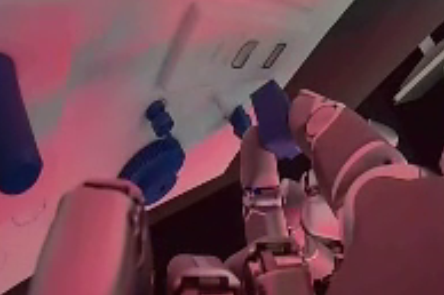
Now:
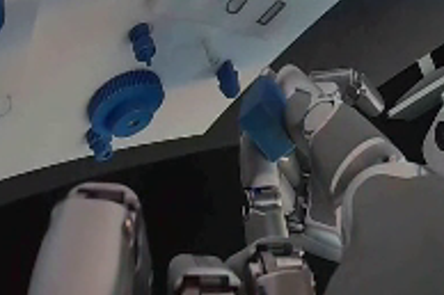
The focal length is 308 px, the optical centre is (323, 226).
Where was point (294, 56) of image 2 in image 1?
[298, 84]
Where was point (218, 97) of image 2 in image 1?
[233, 139]
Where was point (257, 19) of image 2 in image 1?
[261, 65]
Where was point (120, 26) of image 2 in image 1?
[137, 110]
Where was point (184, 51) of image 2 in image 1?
[198, 112]
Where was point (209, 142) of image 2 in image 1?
[227, 179]
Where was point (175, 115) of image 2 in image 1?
[195, 167]
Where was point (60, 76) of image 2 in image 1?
[87, 168]
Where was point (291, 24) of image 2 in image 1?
[293, 58]
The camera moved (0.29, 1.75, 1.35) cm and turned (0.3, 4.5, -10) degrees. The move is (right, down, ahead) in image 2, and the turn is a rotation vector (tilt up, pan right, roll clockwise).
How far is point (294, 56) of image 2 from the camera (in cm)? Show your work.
Same point in image 1: (298, 84)
Lens distortion: too large to triangulate
Depth by eye ≈ 32.5 cm
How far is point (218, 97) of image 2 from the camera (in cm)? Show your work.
Same point in image 1: (233, 139)
Lens distortion: too large to triangulate
Depth by eye ≈ 31.8 cm
